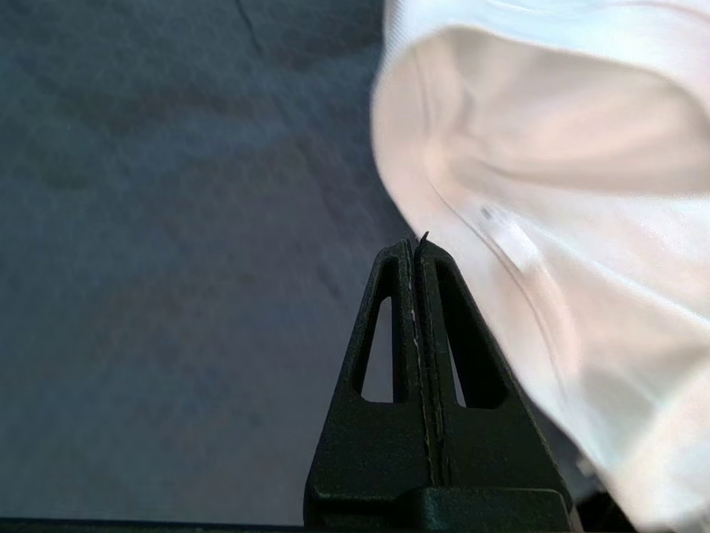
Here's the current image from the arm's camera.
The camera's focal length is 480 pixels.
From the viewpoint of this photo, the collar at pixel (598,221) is 16.2 centimeters away.
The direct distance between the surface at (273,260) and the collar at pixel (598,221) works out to 11.3 centimeters.
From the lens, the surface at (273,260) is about 17.0 centimeters away.
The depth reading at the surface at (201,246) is 16.5 centimeters.
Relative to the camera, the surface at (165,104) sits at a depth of 15.8 centimeters.
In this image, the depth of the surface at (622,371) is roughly 17.5 centimeters.
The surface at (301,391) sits 17.7 centimeters from the camera.
